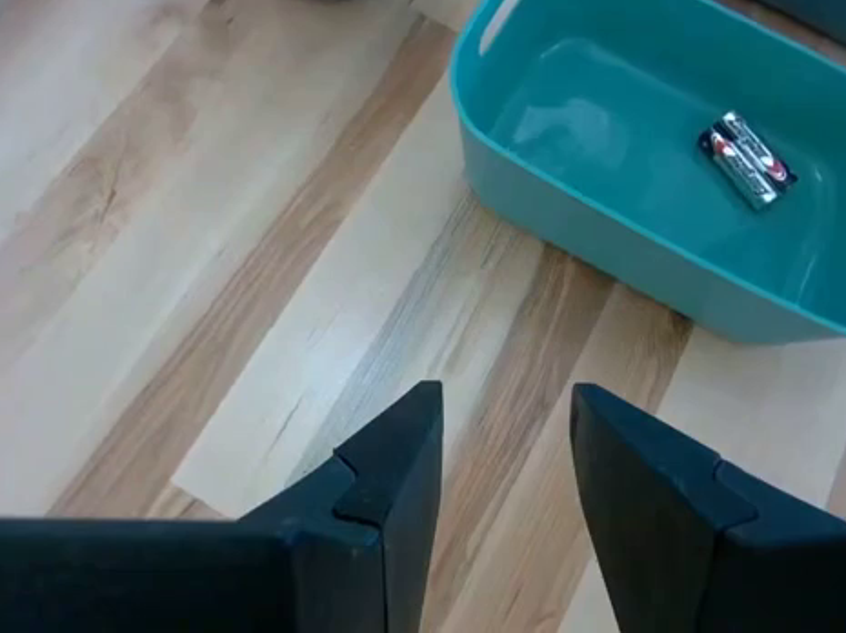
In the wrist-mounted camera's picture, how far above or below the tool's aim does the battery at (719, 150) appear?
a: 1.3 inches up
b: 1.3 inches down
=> a
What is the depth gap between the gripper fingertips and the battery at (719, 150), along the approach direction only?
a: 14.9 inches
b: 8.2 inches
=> b
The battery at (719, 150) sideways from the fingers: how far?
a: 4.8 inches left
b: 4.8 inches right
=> b
